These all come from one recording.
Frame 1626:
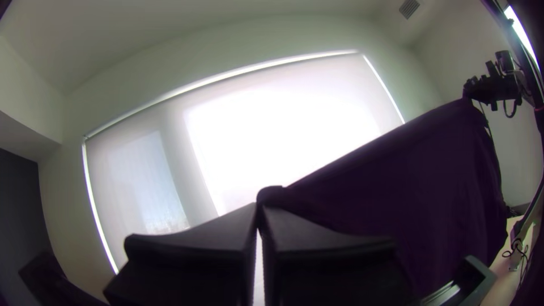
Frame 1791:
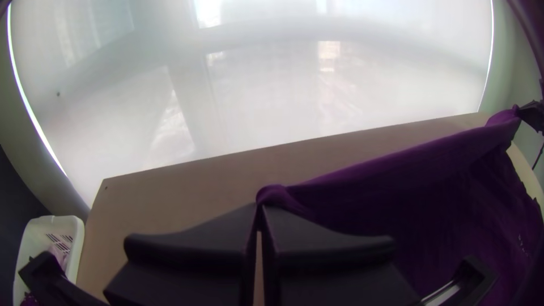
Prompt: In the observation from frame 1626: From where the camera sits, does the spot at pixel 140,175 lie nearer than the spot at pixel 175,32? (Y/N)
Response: Y.

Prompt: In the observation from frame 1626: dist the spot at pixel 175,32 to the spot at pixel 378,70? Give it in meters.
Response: I get 1.347 m.

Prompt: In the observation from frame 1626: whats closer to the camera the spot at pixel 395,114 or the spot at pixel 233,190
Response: Should be the spot at pixel 233,190.

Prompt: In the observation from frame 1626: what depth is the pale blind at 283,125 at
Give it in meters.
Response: 0.891 m from the camera.

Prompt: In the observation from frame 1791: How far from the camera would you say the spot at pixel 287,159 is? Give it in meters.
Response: The spot at pixel 287,159 sits about 0.281 m away.

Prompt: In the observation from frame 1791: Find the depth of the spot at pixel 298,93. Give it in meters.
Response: The depth is 0.392 m.

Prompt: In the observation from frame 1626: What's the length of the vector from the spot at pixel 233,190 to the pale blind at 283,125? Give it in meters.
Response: Roughly 0.370 m.

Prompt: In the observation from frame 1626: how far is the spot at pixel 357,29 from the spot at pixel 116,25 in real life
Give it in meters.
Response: approx 1.634 m

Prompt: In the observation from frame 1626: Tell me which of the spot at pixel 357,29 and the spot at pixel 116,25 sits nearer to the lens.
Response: The spot at pixel 116,25 sits closer.

